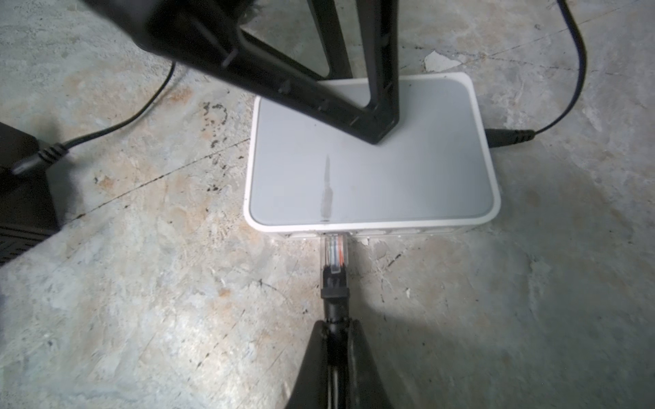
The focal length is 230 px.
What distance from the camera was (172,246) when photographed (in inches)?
4.54

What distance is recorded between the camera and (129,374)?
10.0cm

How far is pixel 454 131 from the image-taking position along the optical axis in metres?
0.101

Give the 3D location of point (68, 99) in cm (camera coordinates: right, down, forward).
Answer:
(-17.3, -6.1, 14.8)

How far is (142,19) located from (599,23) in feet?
0.769

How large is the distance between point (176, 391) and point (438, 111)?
0.527 feet

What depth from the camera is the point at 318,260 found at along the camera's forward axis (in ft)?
0.358

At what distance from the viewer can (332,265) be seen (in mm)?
92

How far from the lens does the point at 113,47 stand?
0.525 feet

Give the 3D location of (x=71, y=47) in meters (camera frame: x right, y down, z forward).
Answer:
(-0.187, -0.101, 0.162)

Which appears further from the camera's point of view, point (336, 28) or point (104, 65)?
point (104, 65)

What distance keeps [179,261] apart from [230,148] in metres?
0.061

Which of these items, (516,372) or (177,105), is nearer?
(516,372)

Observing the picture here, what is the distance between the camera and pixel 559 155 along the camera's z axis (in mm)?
118

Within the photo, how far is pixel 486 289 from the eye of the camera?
101 mm

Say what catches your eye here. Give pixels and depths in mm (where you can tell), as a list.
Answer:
- black power lead (507, 136): 114 mm
- clear plug (333, 253)
- black cable (334, 304)

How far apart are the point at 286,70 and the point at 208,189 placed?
0.283ft

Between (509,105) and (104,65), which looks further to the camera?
(104,65)
